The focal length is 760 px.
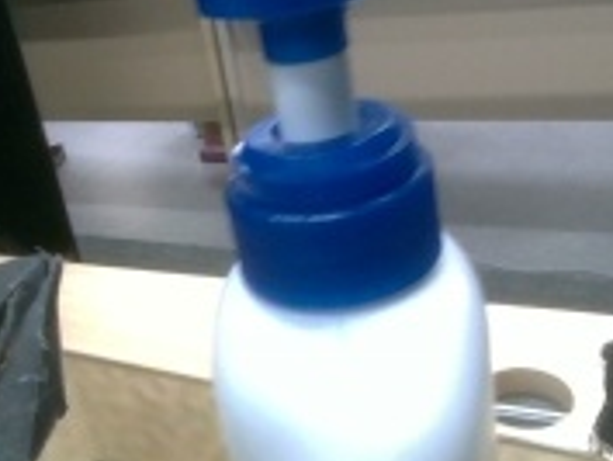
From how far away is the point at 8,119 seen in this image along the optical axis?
1.378 meters

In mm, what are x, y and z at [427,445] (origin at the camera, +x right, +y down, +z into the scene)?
(17, 31, 108)

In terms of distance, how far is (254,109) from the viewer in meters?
1.759

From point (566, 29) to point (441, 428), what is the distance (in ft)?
4.898

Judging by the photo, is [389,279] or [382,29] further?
[382,29]

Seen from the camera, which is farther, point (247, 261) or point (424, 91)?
point (424, 91)

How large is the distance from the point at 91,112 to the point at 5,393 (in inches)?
76.44

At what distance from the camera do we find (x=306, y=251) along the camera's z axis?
11.9 cm

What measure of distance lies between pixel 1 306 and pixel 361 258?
0.057m

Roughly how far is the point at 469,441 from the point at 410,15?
151.2 cm

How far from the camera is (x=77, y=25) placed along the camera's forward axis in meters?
1.798

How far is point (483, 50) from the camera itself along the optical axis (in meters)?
1.532

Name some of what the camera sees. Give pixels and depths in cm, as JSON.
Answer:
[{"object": "bottle", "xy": [354, 421], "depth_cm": 11.0}]

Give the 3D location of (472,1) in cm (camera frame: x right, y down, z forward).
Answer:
(32.1, -44.4, 149.1)

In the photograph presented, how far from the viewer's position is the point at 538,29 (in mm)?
1480

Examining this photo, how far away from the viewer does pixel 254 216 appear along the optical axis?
121mm

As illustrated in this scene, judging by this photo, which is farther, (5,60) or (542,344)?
(5,60)

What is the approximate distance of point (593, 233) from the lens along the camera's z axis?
1.789 meters
